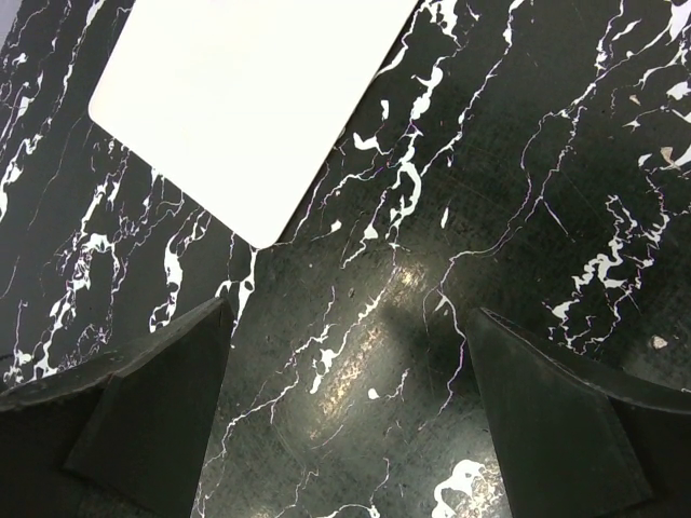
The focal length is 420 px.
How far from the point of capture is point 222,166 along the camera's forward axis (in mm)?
268

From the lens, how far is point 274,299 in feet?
0.80

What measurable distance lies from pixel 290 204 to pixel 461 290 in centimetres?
10.8

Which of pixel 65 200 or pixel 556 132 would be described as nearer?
pixel 556 132

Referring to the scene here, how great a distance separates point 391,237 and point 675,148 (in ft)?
0.41

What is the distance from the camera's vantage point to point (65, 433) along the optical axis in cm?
6.4

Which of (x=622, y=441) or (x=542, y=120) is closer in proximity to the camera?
(x=622, y=441)

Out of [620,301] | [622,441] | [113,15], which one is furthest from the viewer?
[113,15]

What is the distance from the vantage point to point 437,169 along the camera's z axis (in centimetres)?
21.1

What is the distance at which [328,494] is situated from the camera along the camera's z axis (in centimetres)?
21.8

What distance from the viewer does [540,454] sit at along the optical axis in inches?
3.89

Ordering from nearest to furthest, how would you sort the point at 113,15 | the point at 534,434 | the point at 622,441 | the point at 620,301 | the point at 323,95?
the point at 622,441, the point at 534,434, the point at 620,301, the point at 323,95, the point at 113,15

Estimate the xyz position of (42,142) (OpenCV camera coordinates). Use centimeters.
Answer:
(-26.2, -10.3, 35.6)

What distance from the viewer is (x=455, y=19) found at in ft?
0.71

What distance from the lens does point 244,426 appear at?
9.59 inches

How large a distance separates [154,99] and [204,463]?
0.25 m

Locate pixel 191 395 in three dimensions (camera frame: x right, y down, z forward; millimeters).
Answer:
(-42, 35, 113)

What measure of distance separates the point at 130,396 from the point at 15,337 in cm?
35.2

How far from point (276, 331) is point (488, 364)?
0.14 m

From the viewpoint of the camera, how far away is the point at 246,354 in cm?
24.8

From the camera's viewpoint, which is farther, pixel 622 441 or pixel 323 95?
pixel 323 95

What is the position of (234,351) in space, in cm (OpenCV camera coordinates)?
(-6.9, 5.2, 25.2)

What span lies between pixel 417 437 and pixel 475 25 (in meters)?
0.21
